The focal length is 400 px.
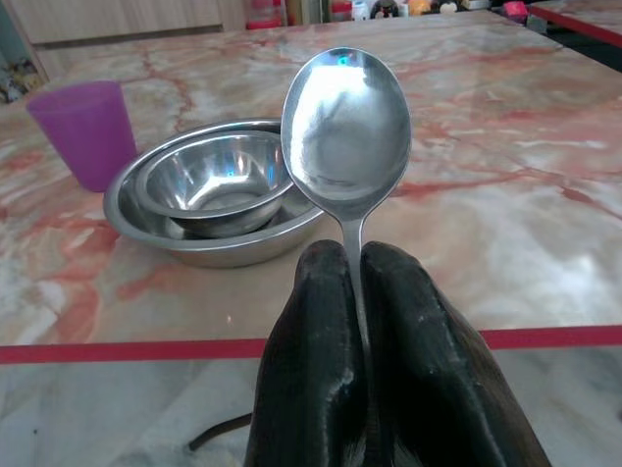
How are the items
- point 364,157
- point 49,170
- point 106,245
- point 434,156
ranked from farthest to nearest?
point 49,170, point 434,156, point 106,245, point 364,157

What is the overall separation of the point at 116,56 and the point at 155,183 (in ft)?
2.23

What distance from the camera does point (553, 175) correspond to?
1.047ft

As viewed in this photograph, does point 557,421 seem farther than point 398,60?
Yes

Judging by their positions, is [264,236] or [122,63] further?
[122,63]

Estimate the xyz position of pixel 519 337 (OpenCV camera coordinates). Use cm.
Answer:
(11.1, 5.5, 20.9)

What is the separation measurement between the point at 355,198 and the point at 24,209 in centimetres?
35.4

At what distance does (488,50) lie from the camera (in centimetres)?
61.2

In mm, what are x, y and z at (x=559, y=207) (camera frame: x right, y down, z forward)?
(181, -19, 284)

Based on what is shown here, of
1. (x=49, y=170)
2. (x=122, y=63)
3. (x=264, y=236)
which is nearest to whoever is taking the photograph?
(x=264, y=236)

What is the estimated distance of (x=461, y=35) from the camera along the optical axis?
0.70 metres

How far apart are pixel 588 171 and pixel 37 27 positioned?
1279mm

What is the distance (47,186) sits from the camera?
1.248ft

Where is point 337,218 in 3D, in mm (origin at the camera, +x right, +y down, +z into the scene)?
(8, -5, 117)

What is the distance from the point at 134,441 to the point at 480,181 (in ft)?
3.11

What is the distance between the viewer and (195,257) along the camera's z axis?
0.755ft

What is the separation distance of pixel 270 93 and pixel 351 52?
0.44 meters

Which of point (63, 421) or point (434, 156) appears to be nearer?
point (434, 156)

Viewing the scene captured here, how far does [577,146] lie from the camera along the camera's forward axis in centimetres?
35.1

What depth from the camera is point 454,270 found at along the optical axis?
0.801 feet

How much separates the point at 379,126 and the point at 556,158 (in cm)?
29.1

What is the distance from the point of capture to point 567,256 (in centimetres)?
24.5

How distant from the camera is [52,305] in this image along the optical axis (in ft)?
0.82
